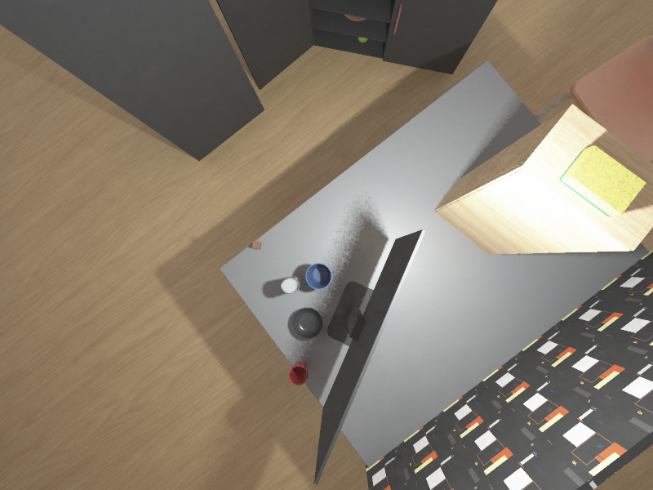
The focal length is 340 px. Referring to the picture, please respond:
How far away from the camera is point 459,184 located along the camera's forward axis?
1168 mm

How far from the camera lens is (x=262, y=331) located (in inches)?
74.57

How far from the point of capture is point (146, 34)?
1072 mm

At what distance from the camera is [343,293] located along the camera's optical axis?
1.250 metres

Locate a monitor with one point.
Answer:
(363, 335)

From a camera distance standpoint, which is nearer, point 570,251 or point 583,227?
point 583,227

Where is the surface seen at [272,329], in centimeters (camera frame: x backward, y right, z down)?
(-126.6, -20.0, 31.2)

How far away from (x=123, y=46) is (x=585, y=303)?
1.751 m

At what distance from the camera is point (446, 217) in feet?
3.997

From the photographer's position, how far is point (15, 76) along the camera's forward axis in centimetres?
201.1

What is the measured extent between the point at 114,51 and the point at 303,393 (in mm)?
1707

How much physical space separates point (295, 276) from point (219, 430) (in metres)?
1.195

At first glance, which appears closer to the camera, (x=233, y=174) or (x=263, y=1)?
(x=263, y=1)

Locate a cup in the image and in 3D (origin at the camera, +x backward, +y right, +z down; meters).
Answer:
[318, 276], at (-1.262, -0.029, 0.116)

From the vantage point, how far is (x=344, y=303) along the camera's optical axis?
1.249 m

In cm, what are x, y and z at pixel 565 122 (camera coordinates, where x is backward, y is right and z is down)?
(-64.7, 45.1, -23.2)

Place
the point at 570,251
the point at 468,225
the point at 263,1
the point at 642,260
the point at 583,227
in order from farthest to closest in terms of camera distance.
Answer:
the point at 263,1 → the point at 642,260 → the point at 468,225 → the point at 570,251 → the point at 583,227

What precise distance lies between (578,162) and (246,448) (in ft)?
6.529

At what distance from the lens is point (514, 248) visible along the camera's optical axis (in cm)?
102.0

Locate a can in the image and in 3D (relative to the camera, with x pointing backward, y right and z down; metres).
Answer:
(290, 284), at (-1.135, -0.118, 0.131)

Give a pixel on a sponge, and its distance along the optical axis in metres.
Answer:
[602, 181], 0.610 metres
